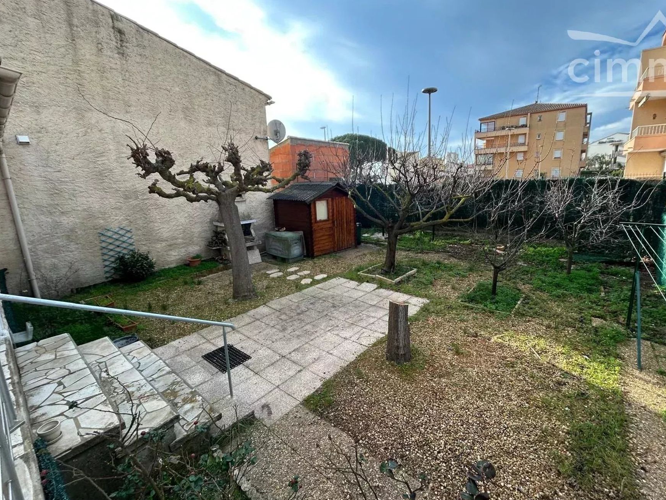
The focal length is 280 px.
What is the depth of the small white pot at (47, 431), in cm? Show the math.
Opposite edges: (36, 431), (61, 431)
True span ≈ 19.4 cm
Apparent span = 61 − 36 = 25 px
Depth = focal length × true span / apparent span = 280 × 19.4 / 25 = 217.3 cm
